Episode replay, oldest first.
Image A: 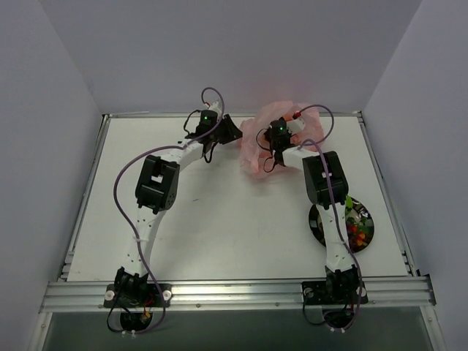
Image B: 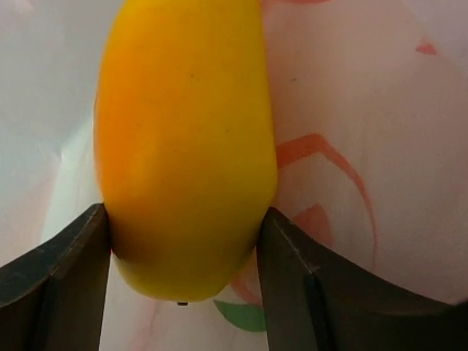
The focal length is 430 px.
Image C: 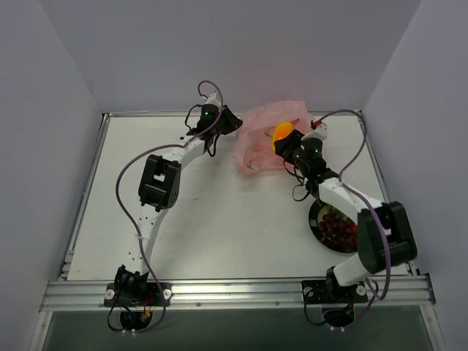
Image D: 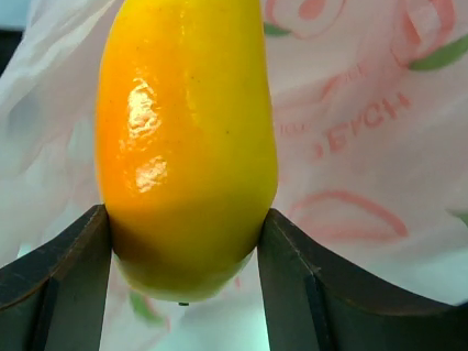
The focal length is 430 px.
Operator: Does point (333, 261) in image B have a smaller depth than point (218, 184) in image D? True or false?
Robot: True.
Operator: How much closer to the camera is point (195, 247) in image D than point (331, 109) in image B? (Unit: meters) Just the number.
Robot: 0.023
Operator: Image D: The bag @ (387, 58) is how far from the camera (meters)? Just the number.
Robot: 0.284
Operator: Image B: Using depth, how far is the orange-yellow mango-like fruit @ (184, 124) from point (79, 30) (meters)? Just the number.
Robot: 0.128
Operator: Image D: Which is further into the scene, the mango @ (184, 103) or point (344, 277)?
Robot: mango @ (184, 103)
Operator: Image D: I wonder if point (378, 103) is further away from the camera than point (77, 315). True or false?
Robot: True.
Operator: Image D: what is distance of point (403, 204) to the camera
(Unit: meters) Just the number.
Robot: 0.262
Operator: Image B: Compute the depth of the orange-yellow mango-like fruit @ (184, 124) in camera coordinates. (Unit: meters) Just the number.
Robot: 0.120
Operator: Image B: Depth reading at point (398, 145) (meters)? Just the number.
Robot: 0.137
